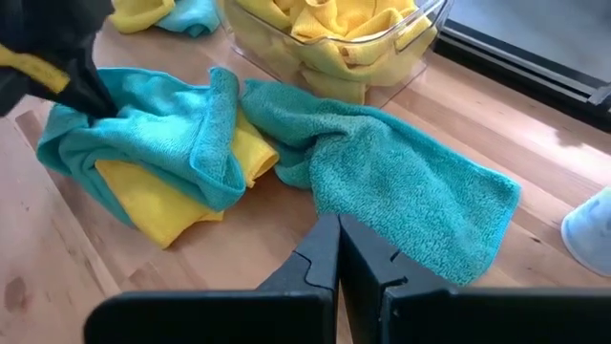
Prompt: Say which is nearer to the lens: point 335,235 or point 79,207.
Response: Point 335,235.

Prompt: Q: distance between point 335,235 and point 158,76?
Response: 322 millimeters.

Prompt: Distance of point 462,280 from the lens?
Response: 221 millimeters.

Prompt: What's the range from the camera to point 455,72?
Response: 354 millimeters.

